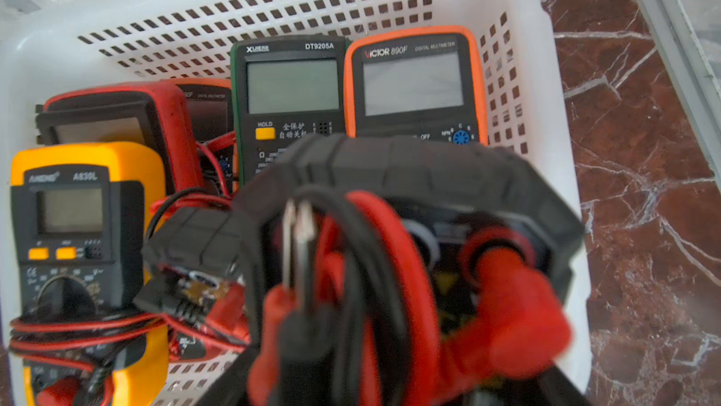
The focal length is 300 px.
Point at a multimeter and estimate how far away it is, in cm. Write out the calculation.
Pixel: (414, 83)
Opposite edges: (344, 85), (483, 85)
Size in the image = 483 - 344 = 139 px
Actual size ≈ 8.0 cm
Distance from the camera = focal length × actual size / size in the image = 300 × 8.0 / 139 = 17.3 cm
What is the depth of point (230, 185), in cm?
24.0
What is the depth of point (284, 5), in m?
0.21
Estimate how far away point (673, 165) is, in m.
0.25
